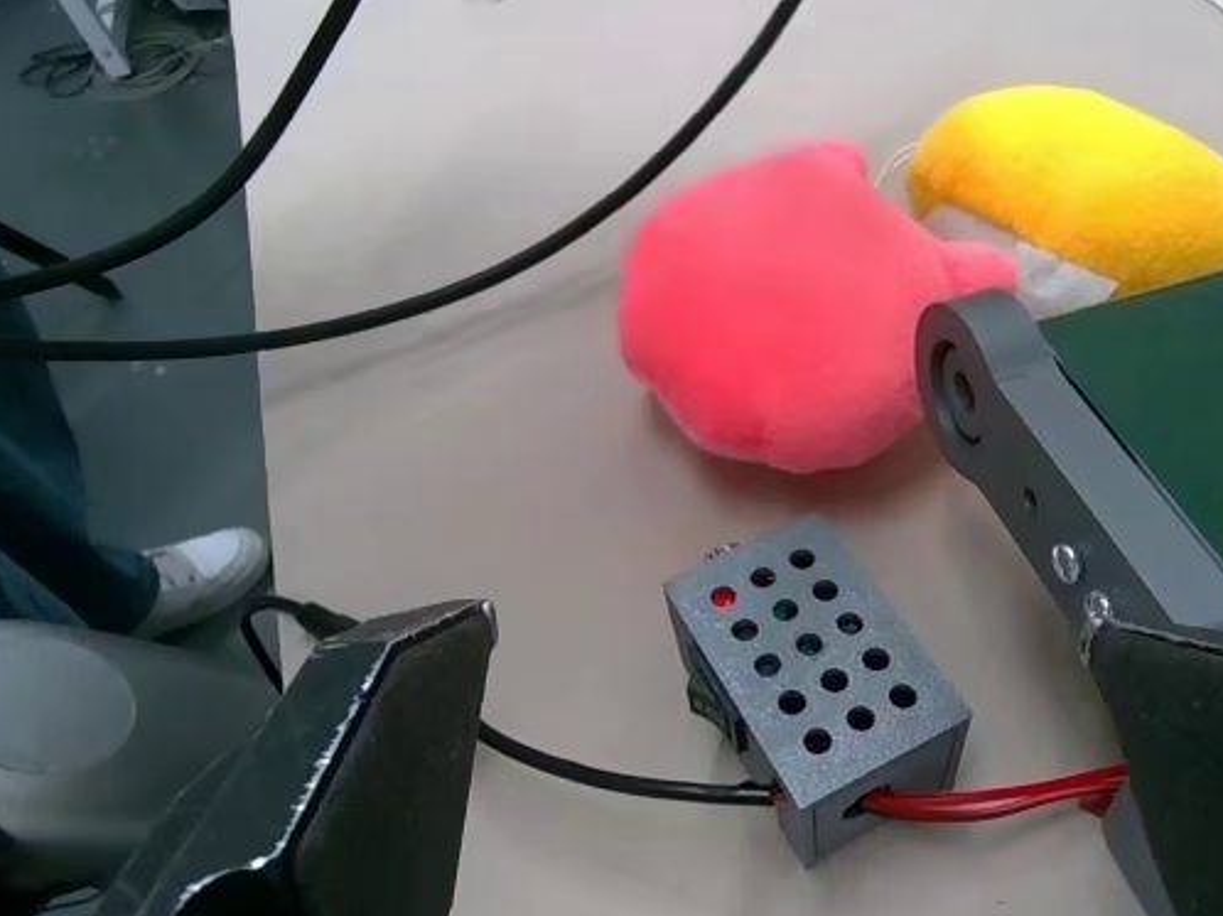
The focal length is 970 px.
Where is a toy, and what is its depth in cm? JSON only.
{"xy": [777, 283], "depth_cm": 23.2}
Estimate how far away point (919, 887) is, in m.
0.196
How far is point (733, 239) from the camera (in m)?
0.240
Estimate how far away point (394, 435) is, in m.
0.283
